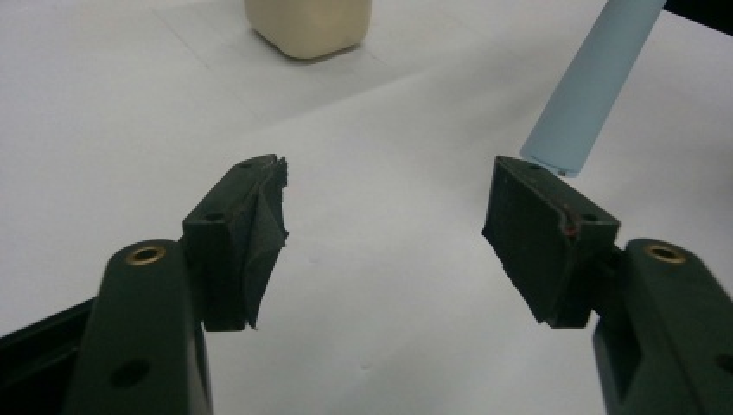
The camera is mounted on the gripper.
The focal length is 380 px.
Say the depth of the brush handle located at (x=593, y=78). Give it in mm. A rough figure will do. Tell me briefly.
Close to 180 mm.
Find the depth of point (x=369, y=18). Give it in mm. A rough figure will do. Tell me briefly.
It's roughly 297 mm from the lens.
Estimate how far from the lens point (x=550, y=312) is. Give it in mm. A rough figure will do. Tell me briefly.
About 82 mm from the camera.
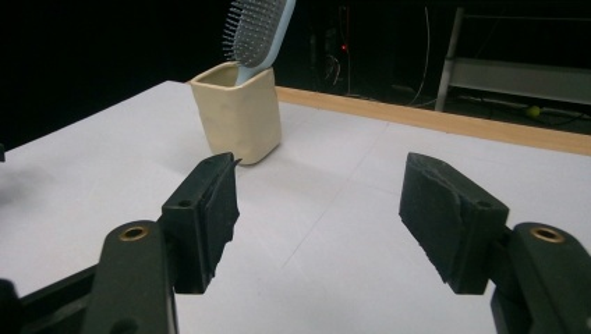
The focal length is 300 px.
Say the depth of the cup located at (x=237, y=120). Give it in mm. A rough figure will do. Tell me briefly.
Close to 343 mm.
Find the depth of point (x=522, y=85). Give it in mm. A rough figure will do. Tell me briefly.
It's roughly 1417 mm from the lens.
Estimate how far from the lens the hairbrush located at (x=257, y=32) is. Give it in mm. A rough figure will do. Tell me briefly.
About 348 mm from the camera.
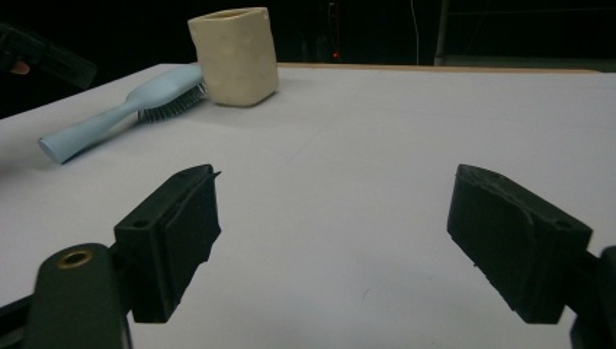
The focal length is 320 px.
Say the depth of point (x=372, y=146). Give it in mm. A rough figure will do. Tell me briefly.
Close to 291 mm.
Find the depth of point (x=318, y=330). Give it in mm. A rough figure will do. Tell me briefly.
It's roughly 149 mm from the lens.
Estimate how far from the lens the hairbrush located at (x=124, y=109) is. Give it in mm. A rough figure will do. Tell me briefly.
About 376 mm from the camera.
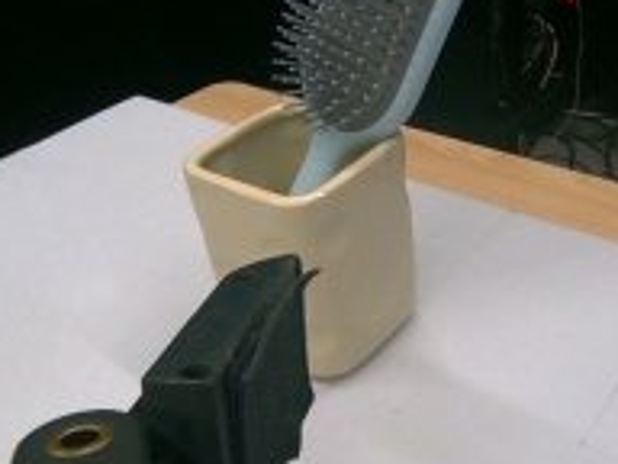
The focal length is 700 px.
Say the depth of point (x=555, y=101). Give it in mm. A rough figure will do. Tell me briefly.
Close to 1926 mm.
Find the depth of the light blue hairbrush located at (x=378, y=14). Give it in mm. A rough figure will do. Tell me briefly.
It's roughly 305 mm from the lens.
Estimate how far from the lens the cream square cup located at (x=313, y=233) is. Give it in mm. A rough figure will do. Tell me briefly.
About 294 mm from the camera.
